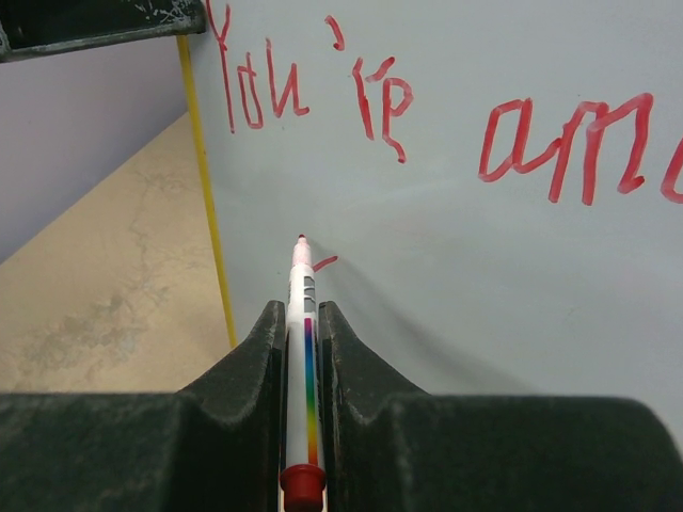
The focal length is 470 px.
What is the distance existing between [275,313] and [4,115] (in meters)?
0.502

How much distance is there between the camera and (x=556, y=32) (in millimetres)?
139

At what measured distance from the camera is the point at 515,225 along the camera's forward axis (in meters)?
0.171

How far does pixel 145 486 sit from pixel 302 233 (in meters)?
0.203

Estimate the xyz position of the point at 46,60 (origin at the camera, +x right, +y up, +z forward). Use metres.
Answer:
(-0.317, 0.211, 0.475)

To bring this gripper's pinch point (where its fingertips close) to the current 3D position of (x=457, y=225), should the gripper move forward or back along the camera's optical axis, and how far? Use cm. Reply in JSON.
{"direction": "forward", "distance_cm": 3.7}

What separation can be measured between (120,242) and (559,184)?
0.445 meters

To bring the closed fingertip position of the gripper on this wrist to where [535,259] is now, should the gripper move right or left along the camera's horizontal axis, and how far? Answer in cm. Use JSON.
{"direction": "right", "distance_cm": 8.2}

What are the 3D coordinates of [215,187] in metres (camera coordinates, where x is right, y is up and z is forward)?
(-0.071, 0.038, 0.256)

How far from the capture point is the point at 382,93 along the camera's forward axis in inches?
6.98

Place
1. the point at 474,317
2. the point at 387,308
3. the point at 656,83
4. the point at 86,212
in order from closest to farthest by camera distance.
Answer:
the point at 656,83
the point at 474,317
the point at 387,308
the point at 86,212

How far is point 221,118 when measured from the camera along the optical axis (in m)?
0.231

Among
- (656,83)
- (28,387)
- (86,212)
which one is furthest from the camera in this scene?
(86,212)

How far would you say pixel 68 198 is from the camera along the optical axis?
55.4 cm

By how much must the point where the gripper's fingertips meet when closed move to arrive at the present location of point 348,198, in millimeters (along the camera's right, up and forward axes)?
(15, 54, 61)

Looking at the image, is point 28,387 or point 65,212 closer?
point 28,387

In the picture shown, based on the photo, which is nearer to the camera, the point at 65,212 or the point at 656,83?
the point at 656,83

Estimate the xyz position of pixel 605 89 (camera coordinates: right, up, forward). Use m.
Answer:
(0.076, 0.048, 0.138)

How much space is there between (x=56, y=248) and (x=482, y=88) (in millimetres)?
503

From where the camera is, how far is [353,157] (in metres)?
0.197

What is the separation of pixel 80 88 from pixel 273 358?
547mm

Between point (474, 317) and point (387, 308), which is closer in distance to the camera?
point (474, 317)

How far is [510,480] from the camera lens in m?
0.031

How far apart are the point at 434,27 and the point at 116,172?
0.509 meters

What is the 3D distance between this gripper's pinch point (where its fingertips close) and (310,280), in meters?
0.036

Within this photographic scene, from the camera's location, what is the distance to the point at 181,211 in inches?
19.09

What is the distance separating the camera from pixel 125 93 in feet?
1.820
